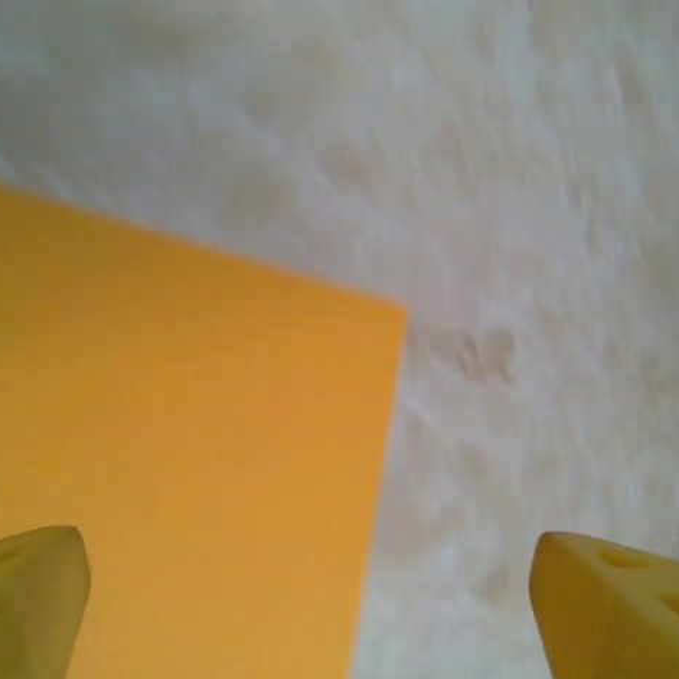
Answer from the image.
Euclidean distance to the orange sheet @ (65,366) from fingertips: 11.0 centimeters
